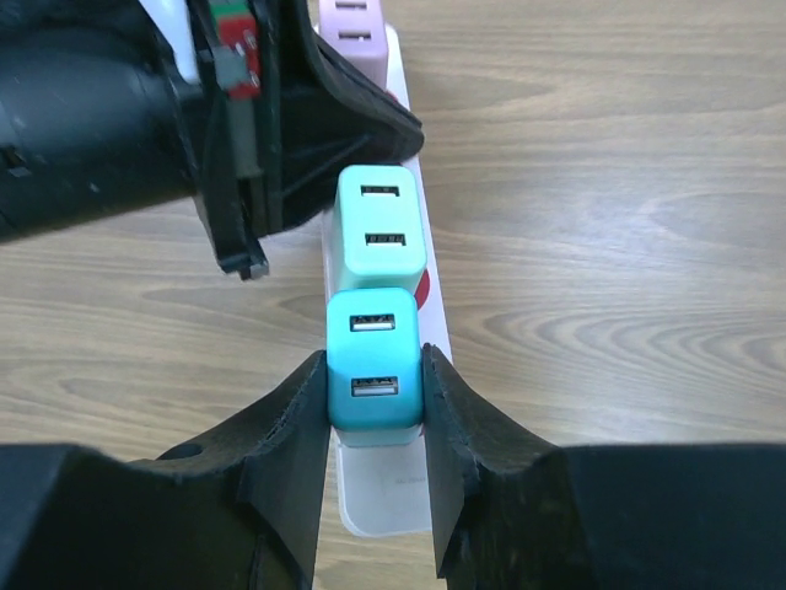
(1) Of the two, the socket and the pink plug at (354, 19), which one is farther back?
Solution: pink plug
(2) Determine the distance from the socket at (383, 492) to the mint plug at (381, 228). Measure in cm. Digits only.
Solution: 9
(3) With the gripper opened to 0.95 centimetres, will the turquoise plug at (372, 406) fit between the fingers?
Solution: No
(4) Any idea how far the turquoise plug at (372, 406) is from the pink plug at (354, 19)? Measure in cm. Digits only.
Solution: 15
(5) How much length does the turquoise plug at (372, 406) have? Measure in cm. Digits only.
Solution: 4
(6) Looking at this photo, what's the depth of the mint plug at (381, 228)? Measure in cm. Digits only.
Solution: 12
